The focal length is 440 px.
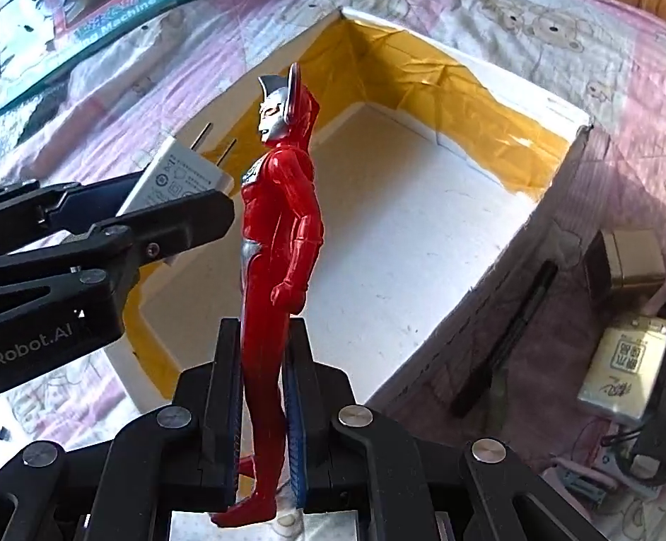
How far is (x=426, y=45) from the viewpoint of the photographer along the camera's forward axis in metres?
0.287

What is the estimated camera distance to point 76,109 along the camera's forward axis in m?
0.485

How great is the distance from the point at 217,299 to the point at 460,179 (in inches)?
9.24

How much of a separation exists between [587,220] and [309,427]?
0.340m

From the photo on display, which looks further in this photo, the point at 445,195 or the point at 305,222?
the point at 445,195

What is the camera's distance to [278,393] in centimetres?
10.5

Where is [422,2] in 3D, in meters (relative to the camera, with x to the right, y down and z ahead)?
(0.131, -0.340, 0.484)

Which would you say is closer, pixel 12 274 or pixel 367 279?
pixel 12 274

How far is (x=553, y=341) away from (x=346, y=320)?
0.162 metres

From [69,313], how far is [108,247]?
30mm

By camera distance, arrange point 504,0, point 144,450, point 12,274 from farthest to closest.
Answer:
point 504,0 > point 12,274 > point 144,450

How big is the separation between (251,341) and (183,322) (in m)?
0.277

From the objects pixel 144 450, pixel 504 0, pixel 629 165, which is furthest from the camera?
pixel 504 0

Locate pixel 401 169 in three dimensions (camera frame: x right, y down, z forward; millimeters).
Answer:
(63, -89, 382)

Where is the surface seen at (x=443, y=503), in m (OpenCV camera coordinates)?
(0.023, 0.045, 0.074)

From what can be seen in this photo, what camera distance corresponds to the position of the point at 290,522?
273mm

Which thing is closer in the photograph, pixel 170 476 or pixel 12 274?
pixel 170 476

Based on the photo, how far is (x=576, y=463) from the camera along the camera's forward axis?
0.252 m

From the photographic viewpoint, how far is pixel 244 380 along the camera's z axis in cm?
10.3

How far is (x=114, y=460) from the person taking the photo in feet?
0.209

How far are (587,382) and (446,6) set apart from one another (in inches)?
18.19

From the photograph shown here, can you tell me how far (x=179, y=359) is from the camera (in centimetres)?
34.2

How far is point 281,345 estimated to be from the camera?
0.104 metres
